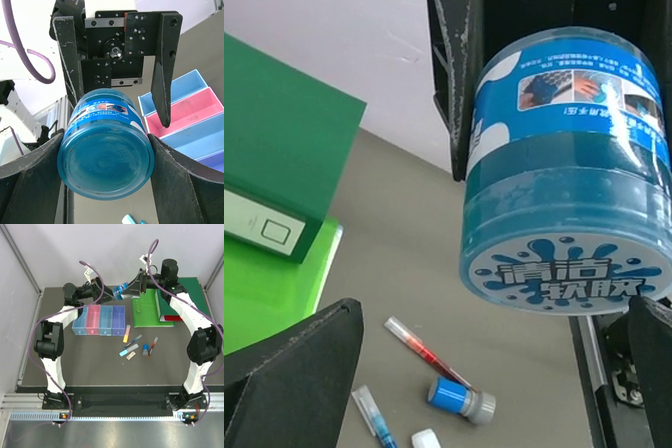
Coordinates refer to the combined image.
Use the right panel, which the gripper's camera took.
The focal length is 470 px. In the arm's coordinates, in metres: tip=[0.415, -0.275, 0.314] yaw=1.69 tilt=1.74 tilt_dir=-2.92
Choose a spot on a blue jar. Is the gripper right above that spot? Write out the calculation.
Blue jar: pixel (574, 188)
Spot straight below the gripper: (492, 308)
Offset right in the picture ≈ -0.006 m (measured in the arm's xy plane; from this camera angle, the point appears right of the landing spot)
Offset up in the picture ≈ -0.006 m (measured in the arm's xy plane; from this camera angle, the point appears above the landing spot)
Picture right, in the arm's axes = (cos(yaw), sin(yaw)) = (cos(1.69), sin(1.69)) = (-0.119, 0.993)
Picture up, in the arm's axes = (-sin(yaw), cos(yaw)) = (-0.993, -0.119)
Move = offset right × picture right + offset up × picture up = -0.006 × (-0.119, 0.993) + (-0.006) × (-0.993, -0.119) = (0.007, -0.005) m
Goal = tip + move = (0.415, -0.275) + (0.007, -0.005) = (0.422, -0.280) m
Length of the move = √(0.007² + (-0.005)²) = 0.009 m
Lined up (within 0.02 m)? 0.009 < 0.02, so yes
